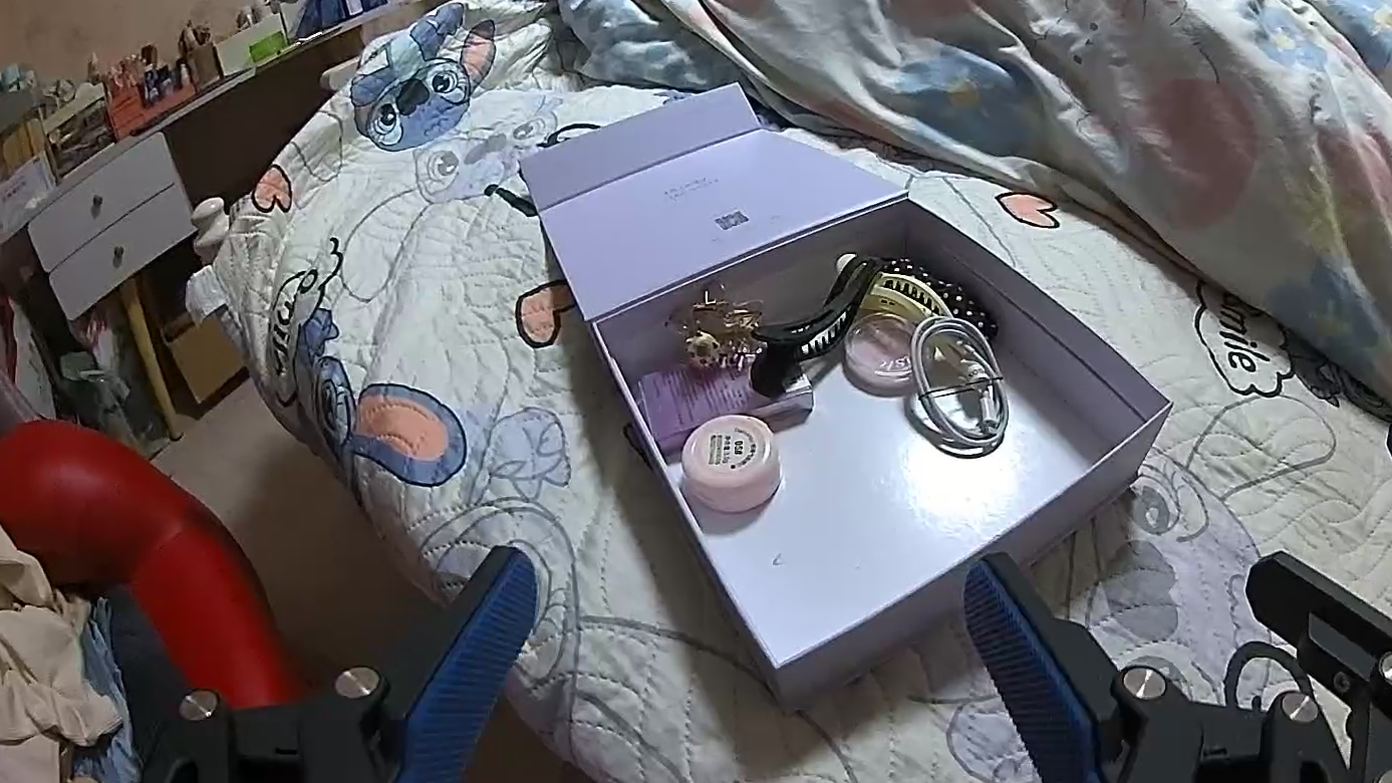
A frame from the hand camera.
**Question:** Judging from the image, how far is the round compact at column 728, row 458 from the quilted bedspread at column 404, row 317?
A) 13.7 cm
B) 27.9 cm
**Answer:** B)

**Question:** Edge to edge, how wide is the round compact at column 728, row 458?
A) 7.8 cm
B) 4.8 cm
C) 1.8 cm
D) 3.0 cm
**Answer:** B)

